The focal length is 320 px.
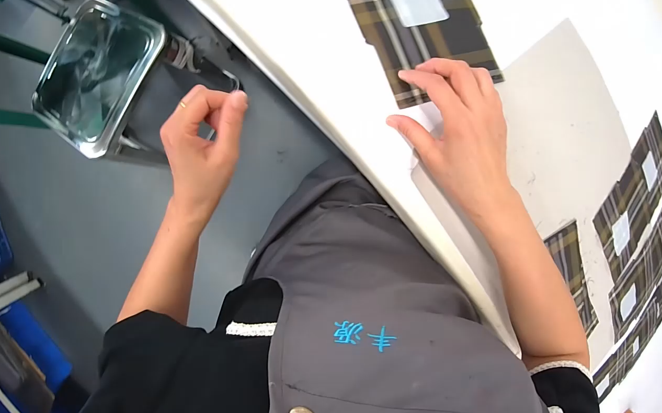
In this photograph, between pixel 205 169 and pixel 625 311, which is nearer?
pixel 205 169

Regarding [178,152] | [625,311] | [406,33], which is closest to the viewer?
[178,152]

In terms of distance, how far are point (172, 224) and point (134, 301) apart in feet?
0.339

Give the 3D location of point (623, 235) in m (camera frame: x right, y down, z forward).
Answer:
(0.466, 0.044, 0.353)

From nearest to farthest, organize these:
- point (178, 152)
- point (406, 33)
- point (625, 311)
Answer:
1. point (178, 152)
2. point (406, 33)
3. point (625, 311)

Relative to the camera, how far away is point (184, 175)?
26.2 cm

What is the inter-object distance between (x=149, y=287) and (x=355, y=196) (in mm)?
323

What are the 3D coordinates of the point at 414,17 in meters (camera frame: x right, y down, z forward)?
(0.087, -0.200, 0.289)

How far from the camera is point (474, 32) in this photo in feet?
0.987

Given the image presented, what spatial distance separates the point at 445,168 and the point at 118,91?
0.570 m

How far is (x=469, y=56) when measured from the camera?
304mm

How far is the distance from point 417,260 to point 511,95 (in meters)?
0.219

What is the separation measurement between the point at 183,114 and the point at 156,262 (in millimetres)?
149

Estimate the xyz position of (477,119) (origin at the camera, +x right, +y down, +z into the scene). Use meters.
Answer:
(0.116, -0.070, 0.231)

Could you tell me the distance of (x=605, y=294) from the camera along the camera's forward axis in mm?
365

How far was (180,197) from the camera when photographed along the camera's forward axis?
28.0 cm

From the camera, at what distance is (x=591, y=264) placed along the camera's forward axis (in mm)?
352

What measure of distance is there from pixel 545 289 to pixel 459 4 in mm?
318

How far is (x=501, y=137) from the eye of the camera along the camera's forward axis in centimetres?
24.8

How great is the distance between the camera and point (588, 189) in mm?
339

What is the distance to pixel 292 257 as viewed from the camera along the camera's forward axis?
37.0cm
